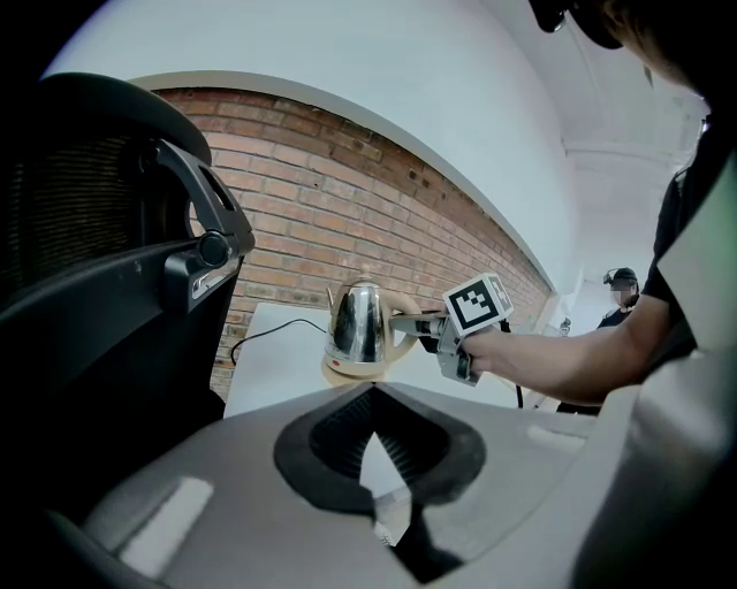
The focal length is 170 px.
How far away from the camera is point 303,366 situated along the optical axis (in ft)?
1.22

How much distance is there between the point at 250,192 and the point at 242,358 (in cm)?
49.4

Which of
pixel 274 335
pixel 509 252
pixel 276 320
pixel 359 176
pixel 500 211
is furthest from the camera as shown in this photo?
pixel 509 252

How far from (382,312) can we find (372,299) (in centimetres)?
3.2

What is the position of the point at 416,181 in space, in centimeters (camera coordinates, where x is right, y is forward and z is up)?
(18.6, 64.9, 48.2)

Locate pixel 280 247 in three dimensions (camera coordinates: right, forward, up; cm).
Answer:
(-31.5, 54.3, 16.0)

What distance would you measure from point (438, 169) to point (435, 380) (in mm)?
793

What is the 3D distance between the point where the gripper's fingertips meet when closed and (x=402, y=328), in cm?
20.3

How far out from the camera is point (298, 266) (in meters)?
0.59

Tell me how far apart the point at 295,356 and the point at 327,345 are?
4.29 inches

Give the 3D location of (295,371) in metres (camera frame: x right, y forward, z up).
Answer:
(-0.171, 0.350, -0.171)

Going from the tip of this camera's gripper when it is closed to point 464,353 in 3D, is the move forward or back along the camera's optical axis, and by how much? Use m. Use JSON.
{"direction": "forward", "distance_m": 0.132}

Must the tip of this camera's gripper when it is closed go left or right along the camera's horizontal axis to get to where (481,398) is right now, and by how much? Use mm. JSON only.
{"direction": "right", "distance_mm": 321}

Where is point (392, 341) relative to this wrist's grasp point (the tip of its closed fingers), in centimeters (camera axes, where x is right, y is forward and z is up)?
(3.2, 23.2, -4.1)

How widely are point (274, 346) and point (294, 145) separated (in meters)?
0.62

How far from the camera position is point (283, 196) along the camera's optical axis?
489 mm

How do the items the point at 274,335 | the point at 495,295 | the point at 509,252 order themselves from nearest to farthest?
the point at 495,295 → the point at 274,335 → the point at 509,252

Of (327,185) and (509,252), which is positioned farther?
(509,252)

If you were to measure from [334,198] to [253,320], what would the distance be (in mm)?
482

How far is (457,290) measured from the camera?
0.742 ft

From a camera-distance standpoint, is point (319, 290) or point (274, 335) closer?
point (274, 335)

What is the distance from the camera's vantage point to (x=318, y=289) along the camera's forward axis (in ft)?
2.14

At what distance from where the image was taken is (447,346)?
236 millimetres

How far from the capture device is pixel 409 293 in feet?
2.78

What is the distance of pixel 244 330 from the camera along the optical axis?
58.3 centimetres

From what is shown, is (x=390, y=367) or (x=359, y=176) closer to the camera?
(x=390, y=367)

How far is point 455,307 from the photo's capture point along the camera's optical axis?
227 millimetres
